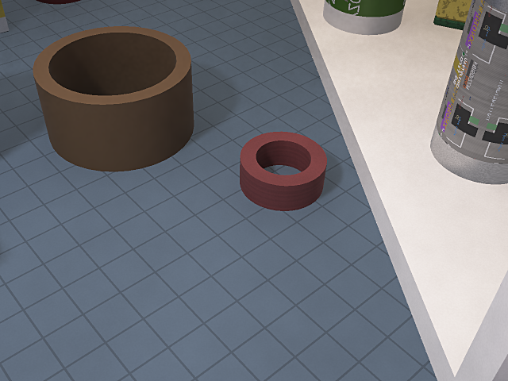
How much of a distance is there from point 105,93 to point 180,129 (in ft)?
0.269

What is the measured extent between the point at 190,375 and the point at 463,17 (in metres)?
0.359

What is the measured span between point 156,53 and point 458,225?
0.218 m

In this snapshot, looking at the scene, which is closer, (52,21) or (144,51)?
(144,51)

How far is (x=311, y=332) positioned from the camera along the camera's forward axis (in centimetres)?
27.0

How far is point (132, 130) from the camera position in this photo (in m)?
0.334

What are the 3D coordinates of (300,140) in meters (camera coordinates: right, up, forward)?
(0.028, 0.030, 0.349)

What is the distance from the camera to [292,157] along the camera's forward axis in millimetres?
355

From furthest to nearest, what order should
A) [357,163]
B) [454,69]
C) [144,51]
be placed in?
[144,51] → [357,163] → [454,69]

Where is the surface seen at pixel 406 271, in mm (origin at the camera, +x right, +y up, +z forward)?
(74, -39, 283)

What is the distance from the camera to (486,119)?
303 mm

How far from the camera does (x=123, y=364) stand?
0.255m

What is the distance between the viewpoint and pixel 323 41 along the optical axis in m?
0.447

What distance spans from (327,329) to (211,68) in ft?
0.798

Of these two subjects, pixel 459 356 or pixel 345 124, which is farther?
pixel 345 124

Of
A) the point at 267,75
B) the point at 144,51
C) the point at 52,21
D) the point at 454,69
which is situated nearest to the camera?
the point at 454,69

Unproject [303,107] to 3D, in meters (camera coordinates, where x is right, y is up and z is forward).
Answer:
(0.035, 0.058, 0.409)

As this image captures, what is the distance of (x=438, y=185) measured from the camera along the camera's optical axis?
1.067 ft

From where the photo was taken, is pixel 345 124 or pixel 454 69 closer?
pixel 454 69

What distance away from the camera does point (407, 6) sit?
0.499m

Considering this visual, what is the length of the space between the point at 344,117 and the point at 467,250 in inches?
4.99

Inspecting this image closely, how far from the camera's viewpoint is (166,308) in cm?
27.8

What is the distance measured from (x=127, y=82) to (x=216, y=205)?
13.1cm
